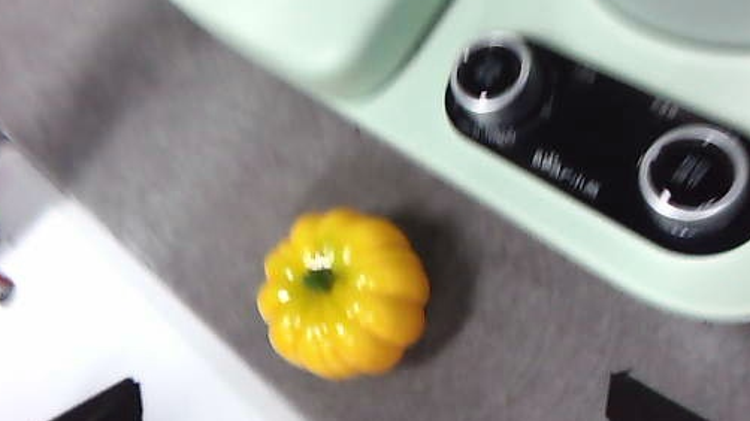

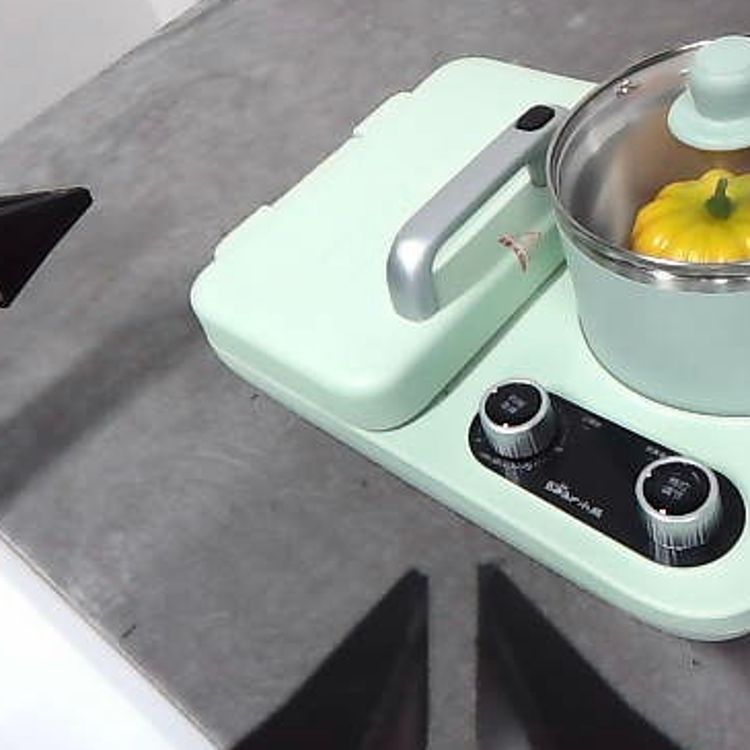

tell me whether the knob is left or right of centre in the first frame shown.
Right
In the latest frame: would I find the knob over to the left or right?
Right
